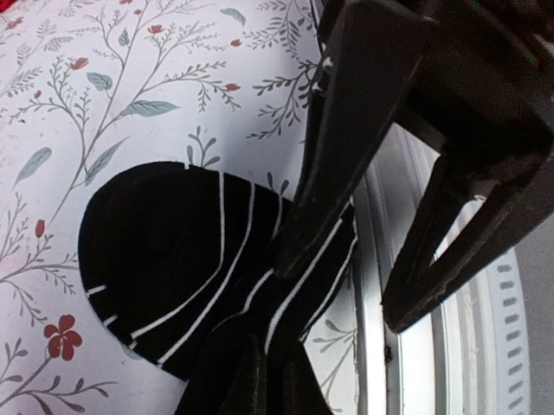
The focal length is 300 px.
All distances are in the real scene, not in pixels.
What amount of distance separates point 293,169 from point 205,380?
98mm

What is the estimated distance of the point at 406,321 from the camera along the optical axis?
8.3 centimetres

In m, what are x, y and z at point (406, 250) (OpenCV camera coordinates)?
(0.049, 0.017, 0.101)

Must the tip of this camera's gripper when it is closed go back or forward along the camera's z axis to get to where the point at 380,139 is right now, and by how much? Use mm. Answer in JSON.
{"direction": "back", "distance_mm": 29}

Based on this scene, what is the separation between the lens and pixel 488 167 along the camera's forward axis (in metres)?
0.080

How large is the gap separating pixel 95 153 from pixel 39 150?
0.112ft

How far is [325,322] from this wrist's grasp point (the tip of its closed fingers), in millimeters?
28

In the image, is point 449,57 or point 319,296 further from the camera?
point 319,296

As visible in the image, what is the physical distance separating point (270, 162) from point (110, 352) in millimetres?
108

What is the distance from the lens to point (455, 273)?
7.4 centimetres

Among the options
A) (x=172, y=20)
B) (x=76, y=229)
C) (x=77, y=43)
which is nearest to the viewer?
(x=76, y=229)

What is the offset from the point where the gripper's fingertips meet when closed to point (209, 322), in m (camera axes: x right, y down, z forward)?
(-0.024, -0.009, 0.005)

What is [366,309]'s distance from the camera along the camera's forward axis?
0.119 metres

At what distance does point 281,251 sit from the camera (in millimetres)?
81

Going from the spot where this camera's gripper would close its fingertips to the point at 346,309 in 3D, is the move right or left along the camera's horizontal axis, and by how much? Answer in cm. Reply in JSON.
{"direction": "right", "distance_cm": 3.0}

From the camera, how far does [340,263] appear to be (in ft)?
0.389

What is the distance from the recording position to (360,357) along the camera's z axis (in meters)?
0.110

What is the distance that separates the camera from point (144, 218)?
108 millimetres

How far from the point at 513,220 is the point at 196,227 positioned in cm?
10.9

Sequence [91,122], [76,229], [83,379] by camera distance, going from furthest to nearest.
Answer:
[91,122]
[76,229]
[83,379]

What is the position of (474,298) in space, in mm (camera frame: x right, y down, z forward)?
(110, 52, 131)

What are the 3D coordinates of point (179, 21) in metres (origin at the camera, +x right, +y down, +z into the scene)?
(-0.066, -0.127, 0.172)

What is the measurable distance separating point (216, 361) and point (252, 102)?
12.5cm

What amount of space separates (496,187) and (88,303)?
149 mm

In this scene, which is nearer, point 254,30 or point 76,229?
point 76,229

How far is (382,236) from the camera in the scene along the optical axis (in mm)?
136
